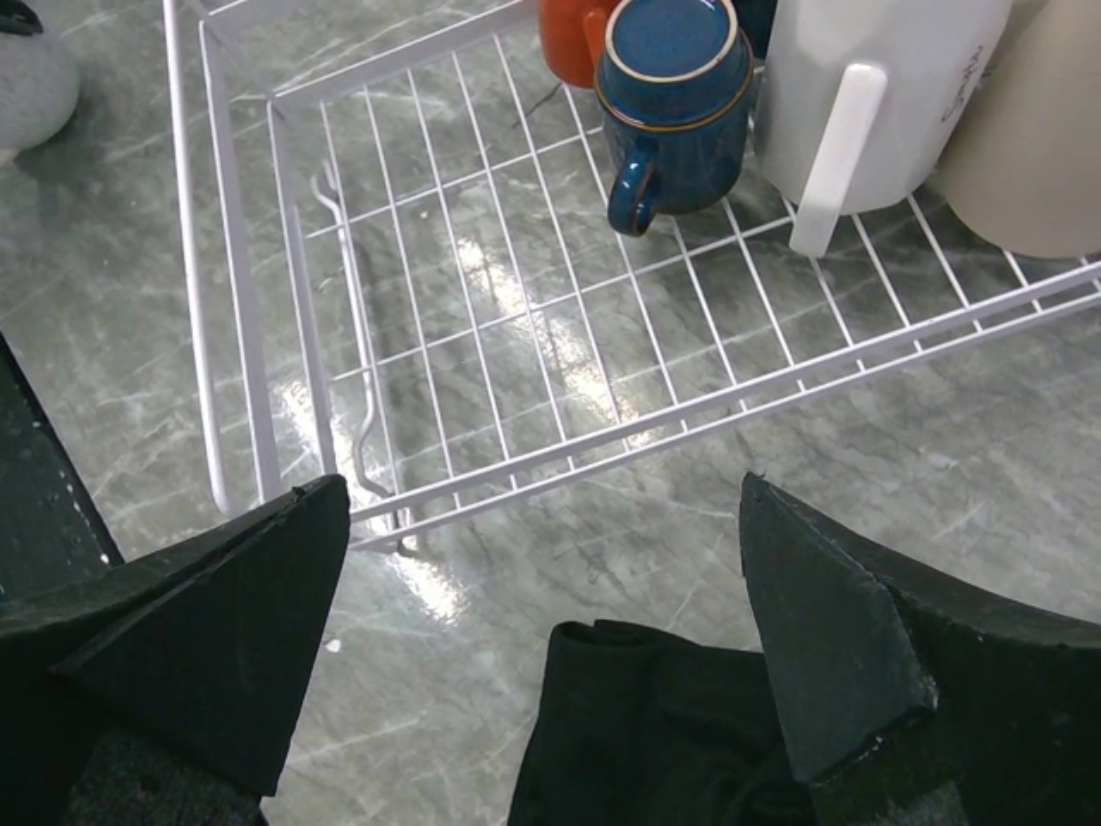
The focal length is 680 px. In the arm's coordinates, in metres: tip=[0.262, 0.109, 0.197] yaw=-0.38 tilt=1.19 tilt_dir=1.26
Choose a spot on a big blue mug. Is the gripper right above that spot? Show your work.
Big blue mug: pixel (675, 73)
Spot straight below the gripper: (622, 564)
Error right in the image ≈ 0.036 m
Error up in the image ≈ 0.166 m
Image right, in the arm's axes = (cos(yaw), sin(yaw)) = (cos(-0.38), sin(-0.38)) = (0.929, -0.371)
Image up, in the arm's axes = (-sin(yaw), cos(yaw)) = (0.371, 0.929)
Move = error right · image right + error up · image up = 0.036 · (0.929, -0.371) + 0.166 · (0.371, 0.929) = (0.095, 0.141) m
New position = tip + move = (0.262, 0.109) + (0.095, 0.141) = (0.357, 0.250) m
Length of the move = √(0.095² + 0.141²) = 0.170 m
Lined up (within 0.02 m)? 0.170 ≥ 0.02, so no
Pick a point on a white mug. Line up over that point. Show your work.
White mug: pixel (869, 78)
Spot straight below the gripper: (622, 564)
Error right in the image ≈ 0.101 m
Error up in the image ≈ 0.150 m
Image right, in the arm's axes = (cos(yaw), sin(yaw)) = (cos(-0.38), sin(-0.38)) = (0.929, -0.371)
Image up, in the arm's axes = (-sin(yaw), cos(yaw)) = (0.371, 0.929)
Move = error right · image right + error up · image up = 0.101 · (0.929, -0.371) + 0.150 · (0.371, 0.929) = (0.149, 0.102) m
New position = tip + move = (0.262, 0.109) + (0.149, 0.102) = (0.411, 0.211) m
Length of the move = √(0.149² + 0.102²) = 0.181 m
Lined up already (within 0.02 m)? 0.181 ≥ 0.02, so no
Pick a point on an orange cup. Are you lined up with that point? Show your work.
Orange cup: pixel (572, 24)
Spot straight below the gripper: (622, 564)
Error right in the image ≈ -0.011 m
Error up in the image ≈ 0.242 m
Image right, in the arm's axes = (cos(yaw), sin(yaw)) = (cos(-0.38), sin(-0.38)) = (0.929, -0.371)
Image up, in the arm's axes = (-sin(yaw), cos(yaw)) = (0.371, 0.929)
Move = error right · image right + error up · image up = -0.011 · (0.929, -0.371) + 0.242 · (0.371, 0.929) = (0.080, 0.229) m
New position = tip + move = (0.262, 0.109) + (0.080, 0.229) = (0.342, 0.338) m
Length of the move = √(0.080² + 0.229²) = 0.243 m
Lined up (within 0.02 m)? 0.243 ≥ 0.02, so no
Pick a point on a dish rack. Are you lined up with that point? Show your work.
Dish rack: pixel (582, 348)
Spot straight below the gripper: (622, 564)
Error right in the image ≈ -0.019 m
Error up in the image ≈ 0.112 m
Image right, in the arm's axes = (cos(yaw), sin(yaw)) = (cos(-0.38), sin(-0.38)) = (0.929, -0.371)
Image up, in the arm's axes = (-sin(yaw), cos(yaw)) = (0.371, 0.929)
Move = error right · image right + error up · image up = -0.019 · (0.929, -0.371) + 0.112 · (0.371, 0.929) = (0.024, 0.111) m
New position = tip + move = (0.262, 0.109) + (0.024, 0.111) = (0.286, 0.220) m
Length of the move = √(0.024² + 0.111²) = 0.114 m
Lined up (within 0.02 m)? 0.114 ≥ 0.02, so no
